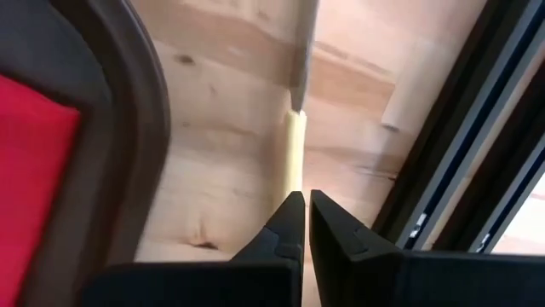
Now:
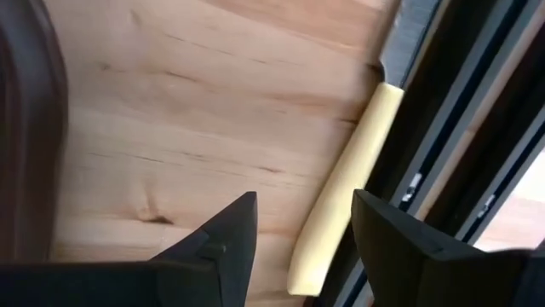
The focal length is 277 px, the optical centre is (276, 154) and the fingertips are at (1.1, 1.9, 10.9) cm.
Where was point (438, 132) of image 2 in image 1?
[441, 178]
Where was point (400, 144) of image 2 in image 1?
[408, 188]
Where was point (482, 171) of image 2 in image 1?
[478, 212]
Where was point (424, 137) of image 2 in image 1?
[429, 183]
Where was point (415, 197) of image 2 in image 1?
[421, 234]
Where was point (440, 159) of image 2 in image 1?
[443, 200]
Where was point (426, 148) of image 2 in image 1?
[430, 192]
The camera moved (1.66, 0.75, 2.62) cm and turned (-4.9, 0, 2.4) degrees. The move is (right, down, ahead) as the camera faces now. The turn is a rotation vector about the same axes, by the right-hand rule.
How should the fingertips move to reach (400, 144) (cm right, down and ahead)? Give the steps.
Same point in image 1: (408, 188)
Lens distortion: small
Corrected for the turn = (408, 188) rotated by (4.9, 0, -2.4) degrees = (408, 159)
Shift in y = 159 - 144 = 15 px
Pixels from centre = 159 - 154 = 5 px
Depth = (focal length * move down - pixels from centre * move ahead) / shift = (277 * 0.75 - 5 * 2.62) / 15 = (207.75 - 13.1) / 15 = 194.65 / 15 = 13.0 cm
Right of the camera = (x - centre x) * depth / focal length = (400 - 276) * 13.0 / 277 = 5.8 cm
Down from the camera = (y - centre y) * depth / focal length = (144 - 154) * 13.0 / 277 = -0.5 cm
Offset = (right, down, depth) - fingertips = (5.8, -0.5, 13.0) - (1.1, 1.9, 10.9) = (4.7, -2.4, 2.1) cm
Between the fingers? no
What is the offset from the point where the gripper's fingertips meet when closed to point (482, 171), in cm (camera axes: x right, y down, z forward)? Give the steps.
Same point in image 1: (478, 212)
Lens distortion: small
Corrected for the turn = (478, 212) rotated by (4.9, 0, -2.4) degrees = (477, 179)
Shift in y = 179 - 171 = 8 px, too small to triangulate
Estimated depth: about 15.1 cm
Right of the camera = (x - centre x) * depth / focal length = (482 - 276) * 15.1 / 277 = 11.2 cm
Down from the camera = (y - centre y) * depth / focal length = (171 - 154) * 15.1 / 277 = 0.9 cm
Offset = (right, down, depth) - fingertips = (11.2, 0.9, 15.1) - (1.1, 1.9, 10.9) = (10.1, -1.0, 4.2) cm
Between the fingers? no
